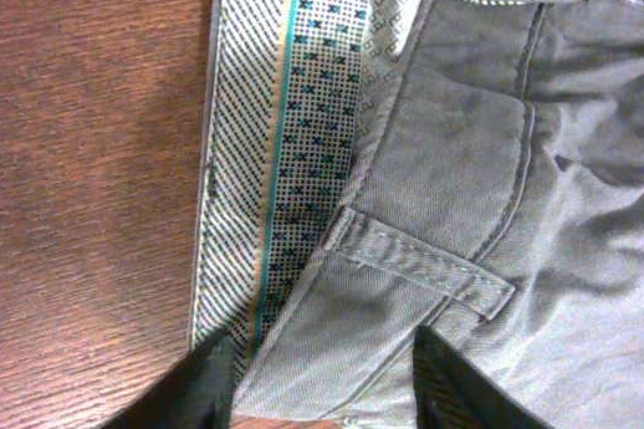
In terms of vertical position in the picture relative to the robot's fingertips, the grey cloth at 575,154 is further up.
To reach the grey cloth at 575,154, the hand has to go right.
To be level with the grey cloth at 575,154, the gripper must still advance 7 centimeters.
